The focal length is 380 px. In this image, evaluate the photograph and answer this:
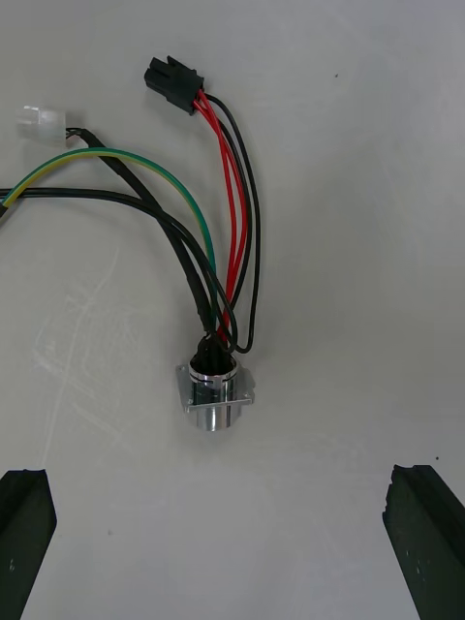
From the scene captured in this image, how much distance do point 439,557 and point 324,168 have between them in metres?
0.157

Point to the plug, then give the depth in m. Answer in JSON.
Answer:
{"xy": [174, 82], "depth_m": 0.163}

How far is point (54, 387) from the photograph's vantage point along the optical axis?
0.177 m

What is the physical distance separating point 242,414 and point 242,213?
96 mm

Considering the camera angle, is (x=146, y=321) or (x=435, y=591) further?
(x=146, y=321)

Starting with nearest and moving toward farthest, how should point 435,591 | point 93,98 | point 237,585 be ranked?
point 435,591 → point 93,98 → point 237,585

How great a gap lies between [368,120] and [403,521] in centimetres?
16.9

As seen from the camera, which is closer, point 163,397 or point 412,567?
point 412,567

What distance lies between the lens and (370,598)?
0.200 meters

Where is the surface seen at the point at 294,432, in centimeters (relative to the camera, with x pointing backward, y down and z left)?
(-18.9, 6.2, -3.3)

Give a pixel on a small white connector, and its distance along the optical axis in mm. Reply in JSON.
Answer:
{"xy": [40, 122], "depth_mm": 168}

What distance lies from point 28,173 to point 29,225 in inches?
0.90

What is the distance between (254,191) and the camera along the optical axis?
0.177 meters

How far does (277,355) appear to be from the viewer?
18.5cm

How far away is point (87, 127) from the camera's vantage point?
170 mm

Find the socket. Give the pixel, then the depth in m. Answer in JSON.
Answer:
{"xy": [218, 387], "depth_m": 0.157}

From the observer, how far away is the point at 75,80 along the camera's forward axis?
16.8cm

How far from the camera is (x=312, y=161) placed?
0.589 feet

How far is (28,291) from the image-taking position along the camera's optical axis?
0.173 metres

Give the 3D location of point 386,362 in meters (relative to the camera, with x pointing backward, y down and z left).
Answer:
(-0.191, 0.027, -0.079)
